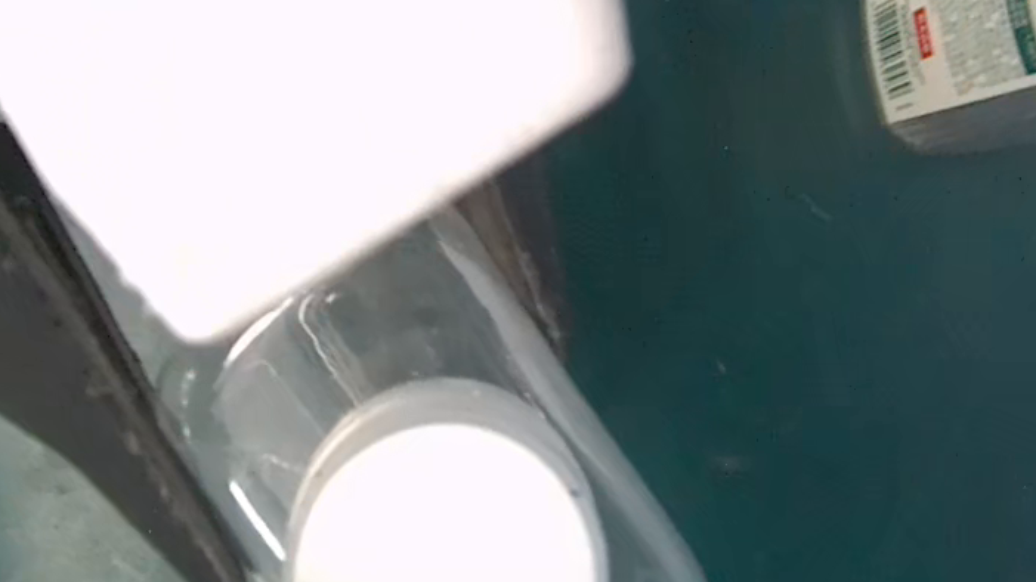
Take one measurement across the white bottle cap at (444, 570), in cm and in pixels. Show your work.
True size ≈ 3.6 cm
Endpoints: (287, 570), (606, 570)
Size in pixels = 606 − 287 = 319 px
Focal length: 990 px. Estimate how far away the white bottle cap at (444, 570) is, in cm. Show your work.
Depth = focal length × true size ÷ size in pixels = 990 × 3.6 ÷ 319 = 11.2 cm
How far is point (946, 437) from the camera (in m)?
0.293
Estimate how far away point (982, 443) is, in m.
0.294
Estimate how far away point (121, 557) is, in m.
0.274
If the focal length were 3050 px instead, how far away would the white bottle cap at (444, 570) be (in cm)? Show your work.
Depth = focal length × true size ÷ size in pixels = 3050 × 3.6 ÷ 319 = 34.4 cm
